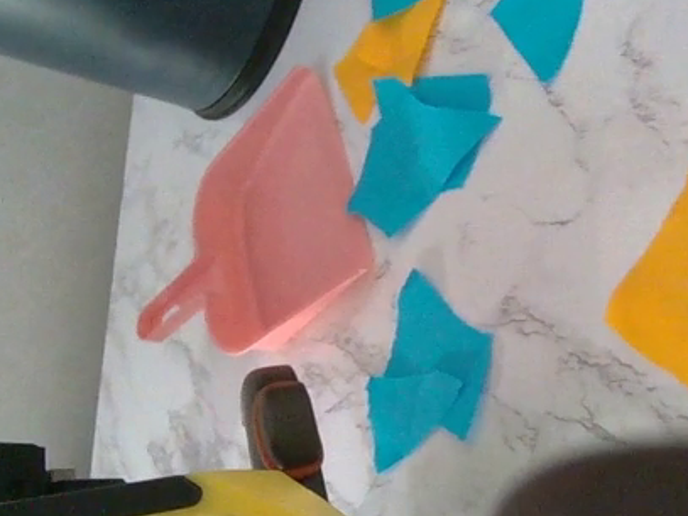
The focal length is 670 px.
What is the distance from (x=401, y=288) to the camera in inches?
12.23

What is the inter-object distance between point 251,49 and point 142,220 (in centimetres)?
25.9

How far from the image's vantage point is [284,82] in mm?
403

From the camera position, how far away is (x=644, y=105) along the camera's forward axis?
217 mm

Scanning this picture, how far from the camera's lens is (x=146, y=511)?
12.1 centimetres

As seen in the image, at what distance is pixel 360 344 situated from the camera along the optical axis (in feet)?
1.096

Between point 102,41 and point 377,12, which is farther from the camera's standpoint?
point 102,41

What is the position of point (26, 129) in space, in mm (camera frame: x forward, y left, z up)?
(745, 336, 136)

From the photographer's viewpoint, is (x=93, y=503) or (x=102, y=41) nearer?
(x=93, y=503)

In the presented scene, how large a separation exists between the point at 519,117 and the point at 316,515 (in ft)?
0.626

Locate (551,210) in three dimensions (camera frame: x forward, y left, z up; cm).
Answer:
(24.4, -7.8, 1.8)

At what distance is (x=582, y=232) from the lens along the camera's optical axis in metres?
0.232

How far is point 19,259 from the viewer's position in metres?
0.740

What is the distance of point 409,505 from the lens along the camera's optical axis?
0.288 metres

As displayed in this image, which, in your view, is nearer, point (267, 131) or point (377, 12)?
point (377, 12)

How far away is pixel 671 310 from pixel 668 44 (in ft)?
0.288

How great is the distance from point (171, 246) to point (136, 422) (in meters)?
0.162
